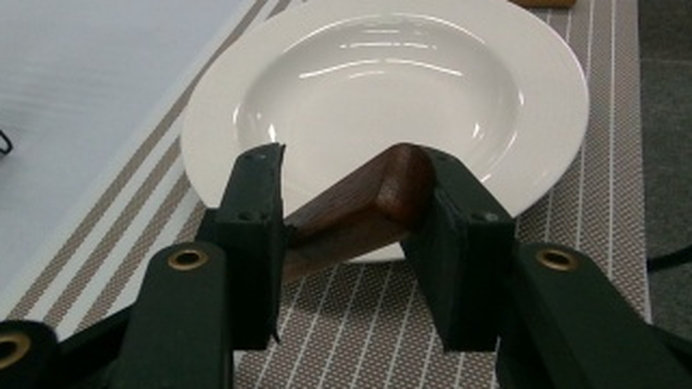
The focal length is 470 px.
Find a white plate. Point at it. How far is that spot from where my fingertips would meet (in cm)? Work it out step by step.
Where the fingertips would meet: at (343, 182), depth ~ 11.2 cm
White plate: at (422, 63), depth ~ 29.8 cm
Forward = object depth - fingertip depth = 29.8 - 11.2 = 18.6 cm
Right of the fingertips ~ 6.5 cm
Down from the fingertips ~ -6.4 cm
Total distance = sqrt(forward**2 + right**2 + down**2) = sqrt(18.6**2 + 6.5**2 + (-6.4)**2) = 20.7 cm
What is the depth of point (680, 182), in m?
1.002
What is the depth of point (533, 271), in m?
0.068
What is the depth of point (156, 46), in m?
0.405
